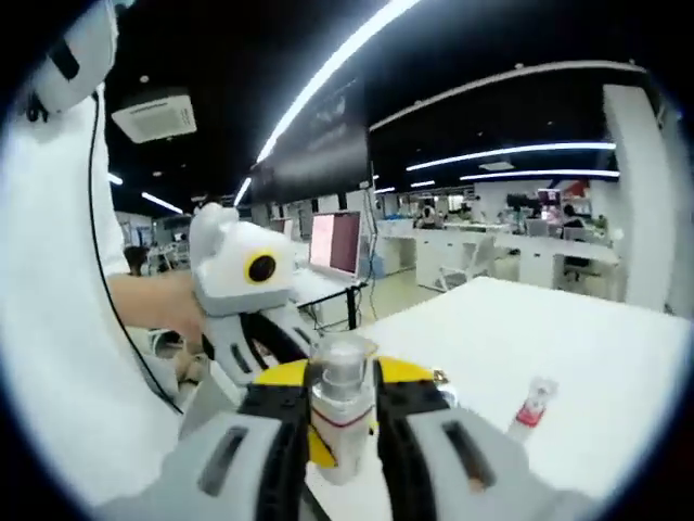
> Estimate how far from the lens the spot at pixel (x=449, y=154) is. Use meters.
Somewhere near 4.43 m.
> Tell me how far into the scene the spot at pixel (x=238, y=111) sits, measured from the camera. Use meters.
Looks like 2.18 m.
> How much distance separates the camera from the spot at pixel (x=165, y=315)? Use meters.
Roughly 0.18 m from the viewpoint.
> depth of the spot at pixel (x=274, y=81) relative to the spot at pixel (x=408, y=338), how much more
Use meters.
Approximately 1.17 m.
